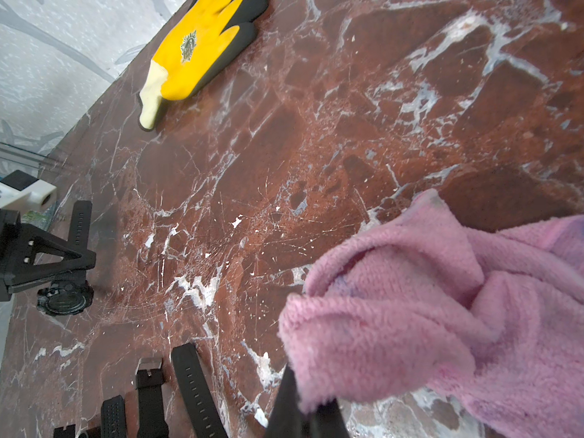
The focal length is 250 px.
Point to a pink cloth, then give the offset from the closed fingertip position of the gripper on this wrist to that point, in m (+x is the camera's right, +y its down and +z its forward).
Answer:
(492,311), offset (0.091, -0.010, 0.018)

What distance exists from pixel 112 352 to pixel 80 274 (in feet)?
0.341

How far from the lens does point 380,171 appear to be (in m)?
0.185

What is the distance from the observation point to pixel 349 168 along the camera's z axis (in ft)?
0.656

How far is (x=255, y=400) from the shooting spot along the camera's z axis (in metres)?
0.204

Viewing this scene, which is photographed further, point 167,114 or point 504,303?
point 167,114

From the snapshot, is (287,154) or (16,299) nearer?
(287,154)

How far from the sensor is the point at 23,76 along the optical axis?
0.543m

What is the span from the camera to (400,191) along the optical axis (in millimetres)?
174

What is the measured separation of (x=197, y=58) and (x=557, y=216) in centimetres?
37.6

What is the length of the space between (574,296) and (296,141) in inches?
8.17

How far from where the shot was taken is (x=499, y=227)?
0.139 m

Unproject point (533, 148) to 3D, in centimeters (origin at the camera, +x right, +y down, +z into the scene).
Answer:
(14.2, -3.9, 13.7)

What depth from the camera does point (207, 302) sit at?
257 mm

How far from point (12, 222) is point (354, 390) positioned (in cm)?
39.6

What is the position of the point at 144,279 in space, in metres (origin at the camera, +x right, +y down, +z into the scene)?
(-0.190, 0.073, 0.327)

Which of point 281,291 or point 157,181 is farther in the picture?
point 157,181

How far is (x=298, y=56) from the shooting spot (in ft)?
0.843
